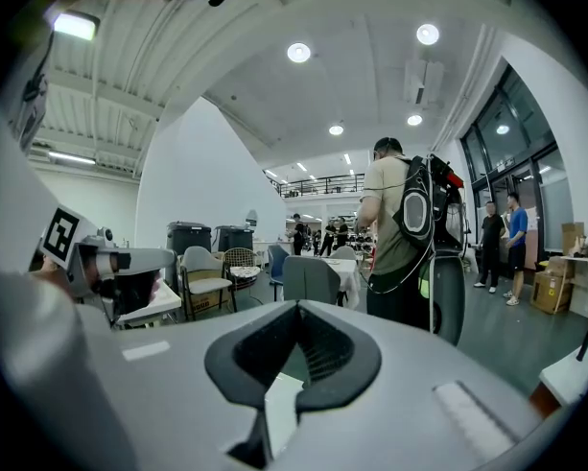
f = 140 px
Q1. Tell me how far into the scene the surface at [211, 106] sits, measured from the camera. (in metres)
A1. 2.103 metres from the camera.

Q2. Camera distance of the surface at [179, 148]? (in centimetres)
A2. Around 174.4 centimetres.

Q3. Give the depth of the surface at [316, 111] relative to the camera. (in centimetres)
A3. Approximately 401.3 centimetres.

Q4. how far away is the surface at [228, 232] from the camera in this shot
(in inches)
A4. The depth is 89.4 inches.

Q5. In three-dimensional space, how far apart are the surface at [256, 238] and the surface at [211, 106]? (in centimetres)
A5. Straight line: 317.5 centimetres.

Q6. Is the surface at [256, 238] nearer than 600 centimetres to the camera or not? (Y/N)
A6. Y

